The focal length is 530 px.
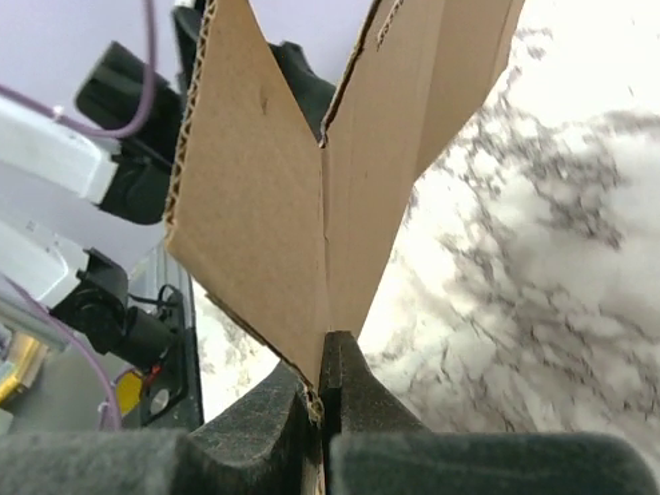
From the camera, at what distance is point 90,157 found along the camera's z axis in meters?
0.494

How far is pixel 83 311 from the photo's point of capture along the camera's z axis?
559 millimetres

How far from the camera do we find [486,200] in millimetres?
443

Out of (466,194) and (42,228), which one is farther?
(42,228)

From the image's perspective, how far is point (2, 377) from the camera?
0.879 meters

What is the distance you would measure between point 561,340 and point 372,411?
27.7 centimetres

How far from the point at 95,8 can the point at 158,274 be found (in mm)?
376

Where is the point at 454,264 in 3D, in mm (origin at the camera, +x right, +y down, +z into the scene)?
(101, 14, 423)

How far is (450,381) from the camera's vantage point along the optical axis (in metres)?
0.358

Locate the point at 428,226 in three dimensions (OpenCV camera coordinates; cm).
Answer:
(8.8, -1.8, 47.2)

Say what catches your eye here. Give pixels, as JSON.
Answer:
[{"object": "cardboard", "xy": [306, 178]}]

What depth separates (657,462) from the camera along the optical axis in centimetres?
24.9

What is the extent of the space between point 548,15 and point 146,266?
68.2 centimetres

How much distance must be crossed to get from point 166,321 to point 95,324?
12.3cm

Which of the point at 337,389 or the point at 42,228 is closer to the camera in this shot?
the point at 337,389

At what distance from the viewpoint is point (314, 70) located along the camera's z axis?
0.817 meters

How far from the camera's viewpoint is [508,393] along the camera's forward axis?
324mm

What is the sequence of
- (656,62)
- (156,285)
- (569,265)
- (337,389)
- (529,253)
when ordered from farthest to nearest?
(156,285), (656,62), (529,253), (569,265), (337,389)
